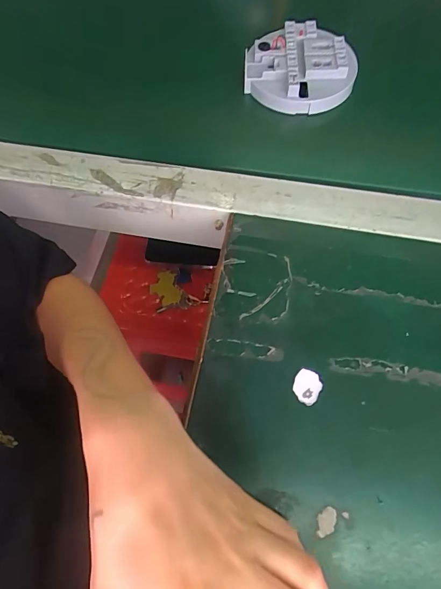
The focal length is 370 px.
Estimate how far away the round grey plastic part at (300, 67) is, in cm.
35.5
